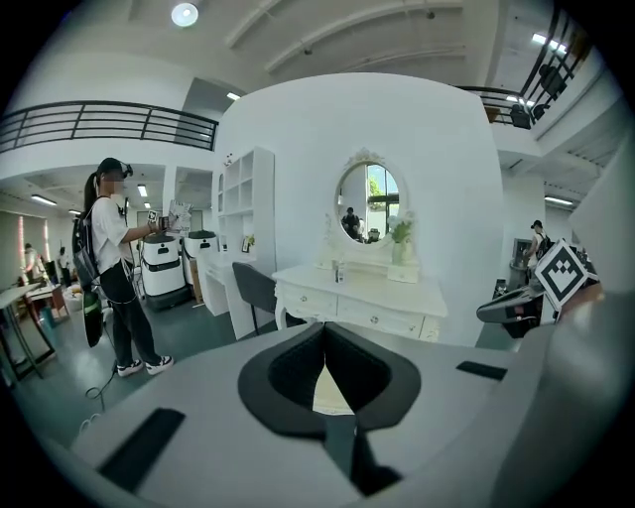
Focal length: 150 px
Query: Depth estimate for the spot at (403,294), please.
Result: 64.2 cm
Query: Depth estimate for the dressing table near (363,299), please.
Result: 63.1 cm
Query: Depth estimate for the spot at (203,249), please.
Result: 203.3 cm
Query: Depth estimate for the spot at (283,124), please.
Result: 133.1 cm
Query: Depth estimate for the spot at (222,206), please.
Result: 171.5 cm
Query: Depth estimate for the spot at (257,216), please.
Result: 139.3 cm
